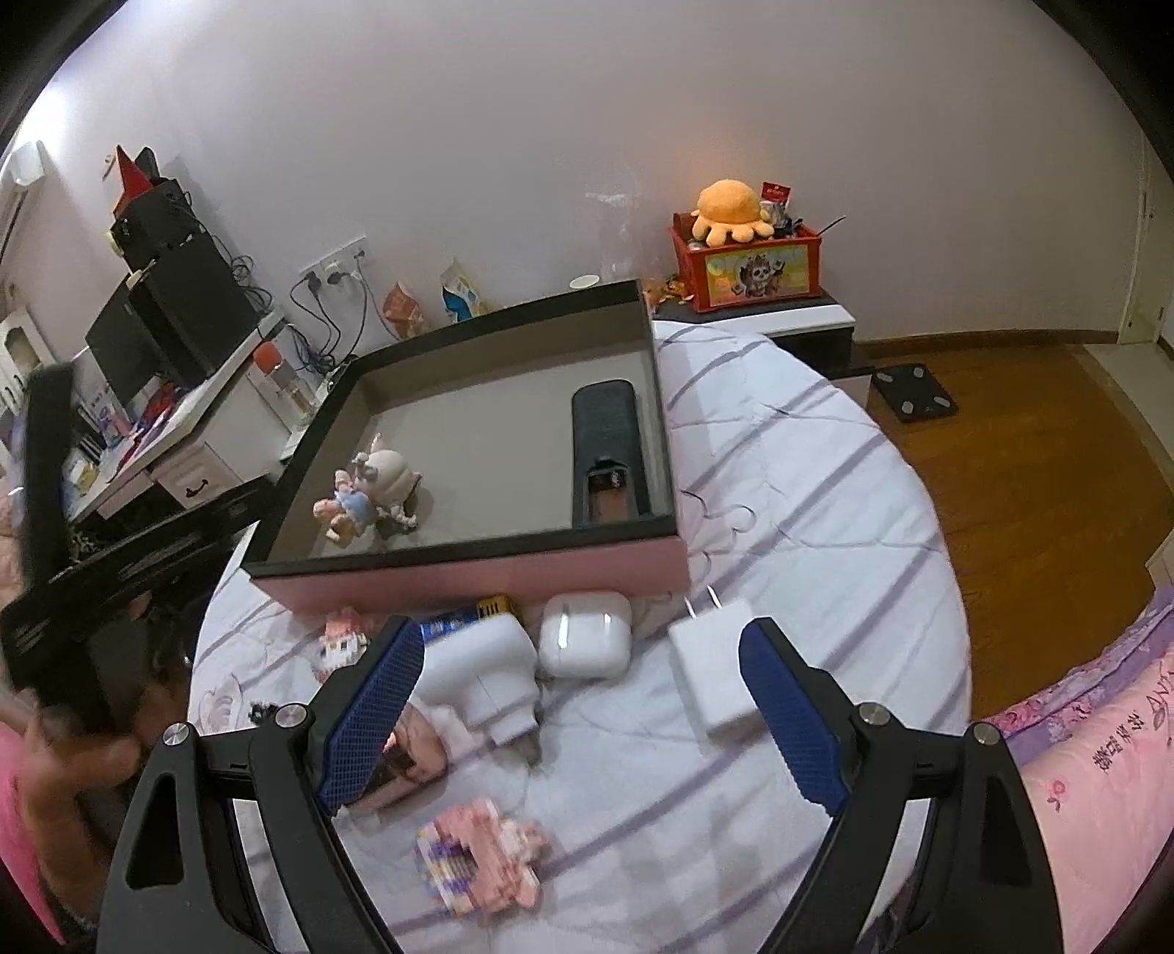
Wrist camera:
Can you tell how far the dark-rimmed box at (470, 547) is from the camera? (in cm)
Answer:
Around 20.0 cm
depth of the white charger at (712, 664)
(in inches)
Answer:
Around 6.8 in
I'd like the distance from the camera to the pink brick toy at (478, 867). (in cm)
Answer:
Around 14.0 cm
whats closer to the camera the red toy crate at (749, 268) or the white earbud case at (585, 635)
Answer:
The white earbud case
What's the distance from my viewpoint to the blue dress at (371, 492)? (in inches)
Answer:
Around 10.9 in
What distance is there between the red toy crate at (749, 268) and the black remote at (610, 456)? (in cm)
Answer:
Around 86.2 cm
